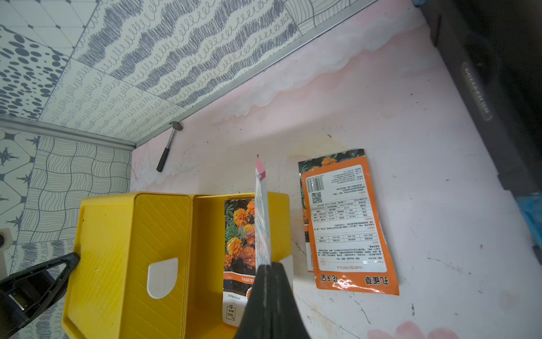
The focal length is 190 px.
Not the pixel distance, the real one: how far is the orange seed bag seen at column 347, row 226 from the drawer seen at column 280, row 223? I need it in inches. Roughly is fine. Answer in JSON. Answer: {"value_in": 4}
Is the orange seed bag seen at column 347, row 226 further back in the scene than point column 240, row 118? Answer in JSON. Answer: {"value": false}
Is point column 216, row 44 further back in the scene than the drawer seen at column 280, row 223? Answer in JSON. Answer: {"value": true}
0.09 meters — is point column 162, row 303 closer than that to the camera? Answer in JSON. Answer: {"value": false}
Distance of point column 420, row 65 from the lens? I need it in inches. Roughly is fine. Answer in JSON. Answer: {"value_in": 11}
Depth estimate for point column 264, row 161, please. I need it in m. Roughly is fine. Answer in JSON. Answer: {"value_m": 0.40}
